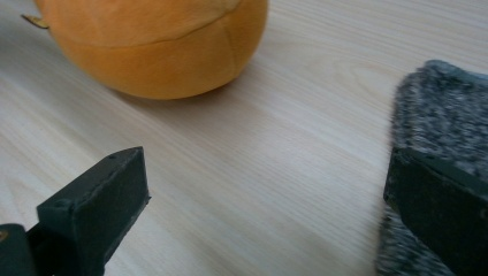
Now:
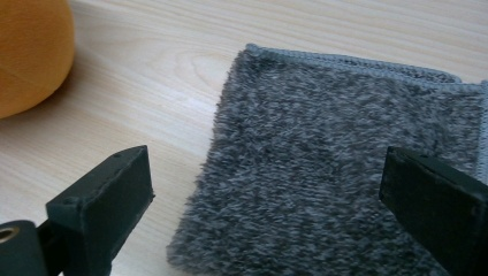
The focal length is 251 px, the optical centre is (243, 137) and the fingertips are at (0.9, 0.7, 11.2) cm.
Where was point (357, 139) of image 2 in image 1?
out of view
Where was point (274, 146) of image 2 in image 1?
[481, 171]
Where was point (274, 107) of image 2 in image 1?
[470, 129]
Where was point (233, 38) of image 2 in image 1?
[390, 53]
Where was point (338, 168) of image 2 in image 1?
out of view
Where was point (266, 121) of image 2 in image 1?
[464, 142]
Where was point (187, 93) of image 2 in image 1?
[351, 101]
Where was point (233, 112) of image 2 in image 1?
[428, 126]
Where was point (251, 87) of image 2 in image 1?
[437, 105]
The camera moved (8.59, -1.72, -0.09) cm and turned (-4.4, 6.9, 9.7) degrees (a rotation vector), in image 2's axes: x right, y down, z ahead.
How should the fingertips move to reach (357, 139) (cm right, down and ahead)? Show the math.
Match in image 1: out of view, so can't triangulate
Estimated depth ≈ 13.4 cm
Right of the camera = (x - centre x) · depth / focal length = (357 - 243) · 13.4 / 251 = 6.1 cm
Down from the camera = (y - centre y) · depth / focal length = (139 - 137) · 13.4 / 251 = 0.1 cm
Offset = (right, down, depth) - fingertips = (6.1, 0.1, 13.4) - (0.9, 0.7, 11.2) = (5.2, -0.6, 2.2) cm
Is that point where the fingertips would close? no
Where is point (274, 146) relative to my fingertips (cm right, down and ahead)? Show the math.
Match in image 1: (481, 171)
Lens distortion: small
With the camera's turn undone = (481, 171) rotated by (4.4, -6.9, -9.7) degrees = (430, 115)
Shift in x = 430 - 274 = 156 px
Pixels from centre = 430 - 243 = 187 px
Depth = (focal length · move right - pixels from centre · move ahead) / shift = (251 · 8.59 - 187 · (-0.09)) / 156 = (2156.09 - (-16.83)) / 156 = 2172.92 / 156 = 13.9 cm
Right of the camera = (x - centre x) · depth / focal length = (274 - 243) · 13.9 / 251 = 1.7 cm
Down from the camera = (y - centre y) · depth / focal length = (146 - 137) · 13.9 / 251 = 0.5 cm
Offset = (right, down, depth) - fingertips = (1.7, 0.5, 13.9) - (0.9, 0.7, 11.2) = (0.8, -0.2, 2.7) cm
Is that point where the fingertips would close? no
